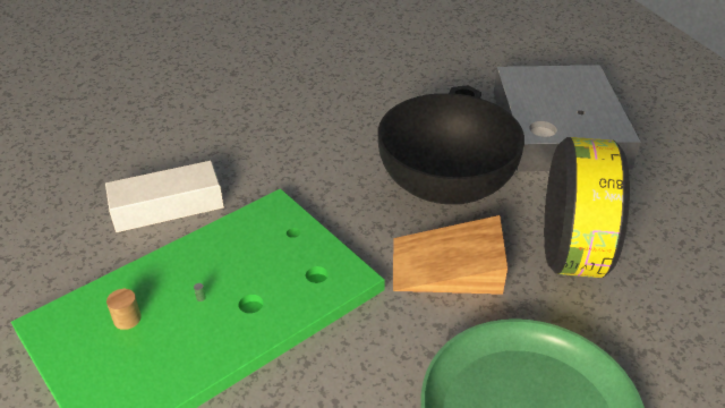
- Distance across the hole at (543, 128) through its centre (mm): 20
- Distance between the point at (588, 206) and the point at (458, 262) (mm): 89
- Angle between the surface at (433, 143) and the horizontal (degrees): 41
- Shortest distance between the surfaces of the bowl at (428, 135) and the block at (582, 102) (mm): 7
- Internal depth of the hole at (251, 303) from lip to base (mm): 6
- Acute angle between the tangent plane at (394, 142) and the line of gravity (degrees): 31
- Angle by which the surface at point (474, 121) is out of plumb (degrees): 21
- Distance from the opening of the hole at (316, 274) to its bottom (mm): 7
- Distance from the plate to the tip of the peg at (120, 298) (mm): 18
